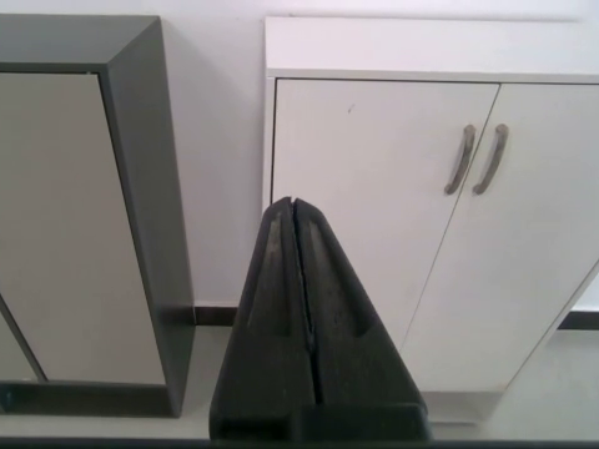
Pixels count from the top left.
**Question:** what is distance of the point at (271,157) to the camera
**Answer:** 514mm.

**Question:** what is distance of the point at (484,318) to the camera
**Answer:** 743mm.

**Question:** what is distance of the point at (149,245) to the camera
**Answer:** 634mm.

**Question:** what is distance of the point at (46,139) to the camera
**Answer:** 481mm.

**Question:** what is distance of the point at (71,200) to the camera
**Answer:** 536mm.

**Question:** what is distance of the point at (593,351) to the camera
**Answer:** 1150mm.

